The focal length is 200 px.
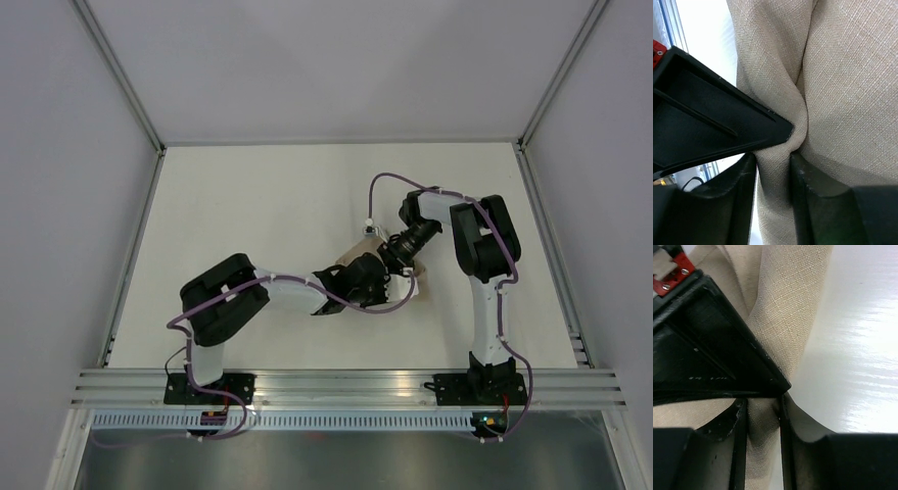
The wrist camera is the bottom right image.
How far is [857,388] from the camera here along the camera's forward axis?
13.9 centimetres

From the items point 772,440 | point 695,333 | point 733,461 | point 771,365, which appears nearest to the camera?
point 733,461

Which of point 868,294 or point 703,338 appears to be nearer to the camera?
point 703,338

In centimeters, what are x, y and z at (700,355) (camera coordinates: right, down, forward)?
(-3.8, -0.6, 9.9)

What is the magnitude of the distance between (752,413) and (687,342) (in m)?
0.06

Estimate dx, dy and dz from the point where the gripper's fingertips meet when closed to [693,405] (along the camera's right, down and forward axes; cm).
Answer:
(-6.5, 1.5, 2.7)

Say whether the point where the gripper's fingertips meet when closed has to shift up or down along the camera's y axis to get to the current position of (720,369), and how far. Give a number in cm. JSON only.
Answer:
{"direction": "up", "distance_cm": 1.8}

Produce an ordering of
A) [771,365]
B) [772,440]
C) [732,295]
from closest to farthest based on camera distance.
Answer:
[771,365]
[772,440]
[732,295]

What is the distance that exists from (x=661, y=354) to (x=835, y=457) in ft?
0.28

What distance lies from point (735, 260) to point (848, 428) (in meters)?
0.15

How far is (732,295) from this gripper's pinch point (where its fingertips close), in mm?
84

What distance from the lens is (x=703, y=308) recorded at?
0.294 ft

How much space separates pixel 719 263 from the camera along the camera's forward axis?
0.536 feet

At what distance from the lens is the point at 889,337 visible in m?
0.13

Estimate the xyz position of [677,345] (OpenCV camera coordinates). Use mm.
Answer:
(-46, -11, 92)

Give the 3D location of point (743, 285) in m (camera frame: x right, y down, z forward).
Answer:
(-0.026, -0.066, 0.158)

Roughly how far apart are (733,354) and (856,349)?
0.08m

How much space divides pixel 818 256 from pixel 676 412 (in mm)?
173

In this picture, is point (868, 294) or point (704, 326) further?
point (868, 294)

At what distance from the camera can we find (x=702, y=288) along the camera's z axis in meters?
0.08

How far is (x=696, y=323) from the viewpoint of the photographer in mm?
92

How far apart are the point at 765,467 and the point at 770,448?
16 millimetres

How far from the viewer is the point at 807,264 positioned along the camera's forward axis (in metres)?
0.13

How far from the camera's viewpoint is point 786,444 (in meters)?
0.10

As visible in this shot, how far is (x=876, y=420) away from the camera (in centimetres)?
13.7

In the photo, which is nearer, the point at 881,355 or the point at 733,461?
the point at 733,461

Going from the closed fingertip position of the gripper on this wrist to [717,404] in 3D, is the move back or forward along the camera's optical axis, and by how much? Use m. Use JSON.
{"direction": "forward", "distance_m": 0.020}
